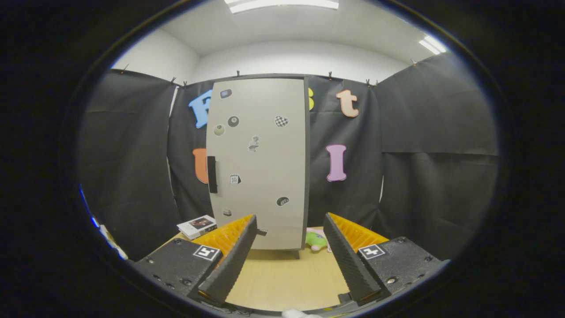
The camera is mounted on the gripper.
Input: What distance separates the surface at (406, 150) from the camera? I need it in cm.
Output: ~80.3cm.
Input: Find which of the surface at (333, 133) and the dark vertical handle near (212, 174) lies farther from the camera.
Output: The surface at (333, 133).
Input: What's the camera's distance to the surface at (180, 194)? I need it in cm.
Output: ~95.8cm.
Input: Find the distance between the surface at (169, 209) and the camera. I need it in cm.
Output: ~85.7cm.
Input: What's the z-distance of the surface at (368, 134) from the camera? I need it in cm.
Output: ~106.9cm.
